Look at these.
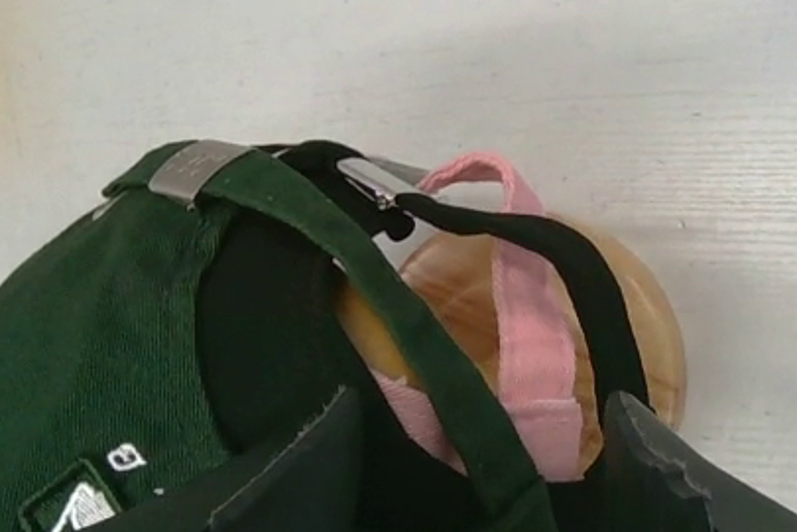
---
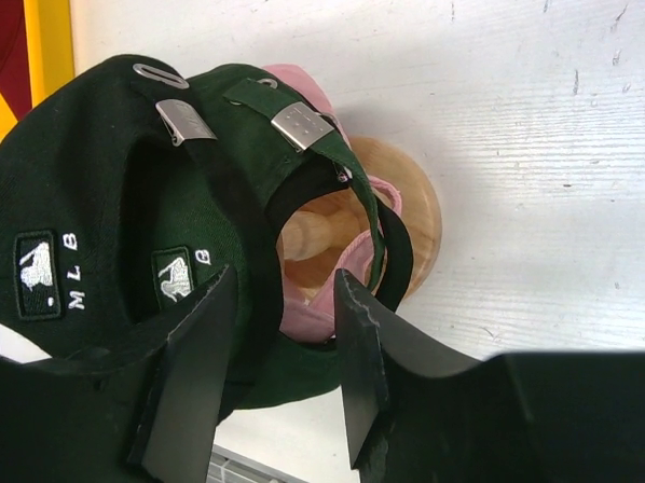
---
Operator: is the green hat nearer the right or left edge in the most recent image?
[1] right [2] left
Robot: 2
